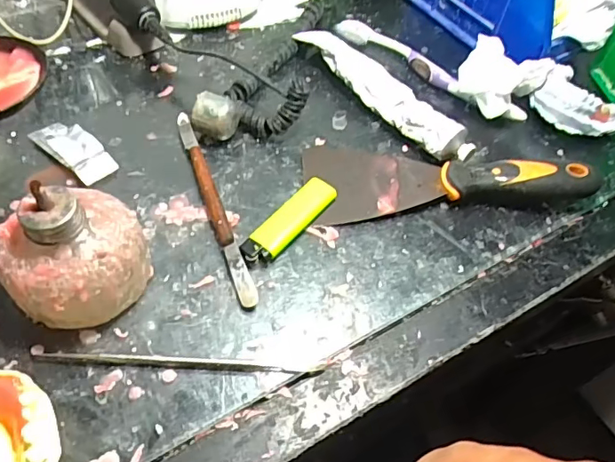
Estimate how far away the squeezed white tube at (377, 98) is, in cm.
42.1
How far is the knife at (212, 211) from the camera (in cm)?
35.2
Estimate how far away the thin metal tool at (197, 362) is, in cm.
28.9
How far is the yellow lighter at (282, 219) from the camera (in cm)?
34.5
